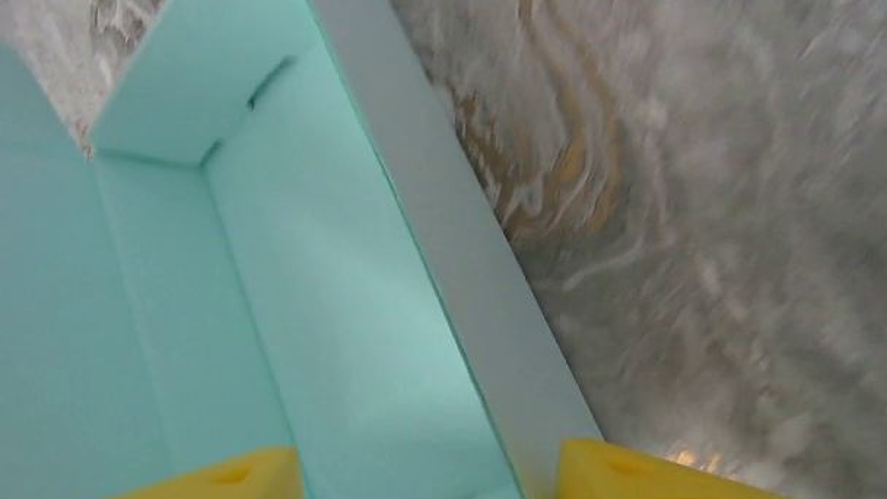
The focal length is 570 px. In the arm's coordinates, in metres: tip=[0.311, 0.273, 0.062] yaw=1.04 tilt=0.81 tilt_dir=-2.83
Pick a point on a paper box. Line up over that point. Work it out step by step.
Paper box: pixel (276, 263)
Spot straight below the gripper: (552, 415)
Gap right in the picture ≈ -0.088 m
Gap up in the picture ≈ 0.039 m
Picture right, in the arm's axes = (cos(yaw), sin(yaw)) = (cos(1.04), sin(1.04)) = (0.506, 0.862)
Picture up, in the arm's axes = (-sin(yaw), cos(yaw)) = (-0.862, 0.506)
Move = gap right × picture right + gap up × picture up = -0.088 × (0.506, 0.862) + 0.039 × (-0.862, 0.506) = (-0.078, -0.056) m
Goal = tip + move = (0.311, 0.273) + (-0.078, -0.056) = (0.233, 0.217) m
Length of the move = √((-0.078)² + (-0.056)²) = 0.096 m
Lined up before the move (within 0.02 m)? 0.096 ≥ 0.02, so no
